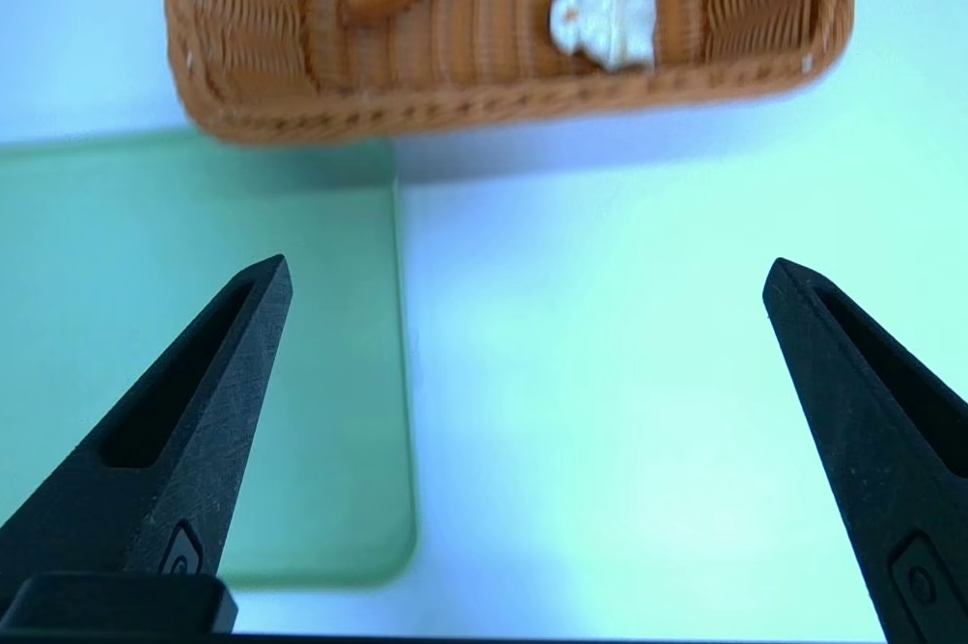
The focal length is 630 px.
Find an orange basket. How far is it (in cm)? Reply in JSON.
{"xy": [288, 77], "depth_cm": 33.4}
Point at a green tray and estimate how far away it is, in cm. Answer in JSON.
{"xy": [43, 255], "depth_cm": 37.6}
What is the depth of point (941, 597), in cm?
7.1
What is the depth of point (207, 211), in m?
0.369
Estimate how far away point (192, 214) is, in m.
0.370
